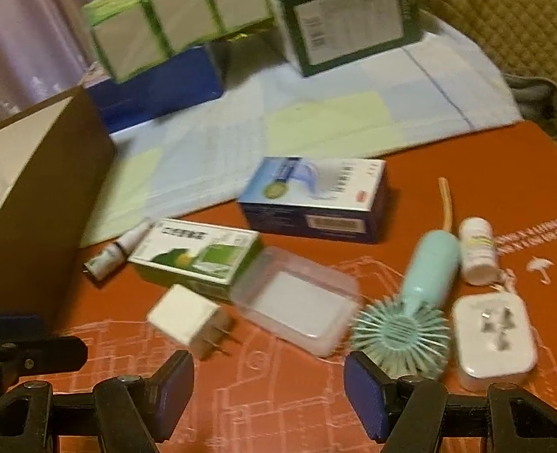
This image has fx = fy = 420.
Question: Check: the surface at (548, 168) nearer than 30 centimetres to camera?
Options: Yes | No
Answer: No

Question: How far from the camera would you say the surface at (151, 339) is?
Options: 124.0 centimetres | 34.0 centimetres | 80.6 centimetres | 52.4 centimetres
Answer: 34.0 centimetres

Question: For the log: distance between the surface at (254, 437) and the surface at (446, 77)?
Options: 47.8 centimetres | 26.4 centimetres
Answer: 47.8 centimetres

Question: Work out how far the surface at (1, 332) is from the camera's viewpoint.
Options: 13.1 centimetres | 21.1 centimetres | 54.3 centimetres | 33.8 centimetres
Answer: 21.1 centimetres

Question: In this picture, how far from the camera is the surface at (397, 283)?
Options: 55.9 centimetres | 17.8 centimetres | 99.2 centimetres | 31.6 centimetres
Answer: 31.6 centimetres

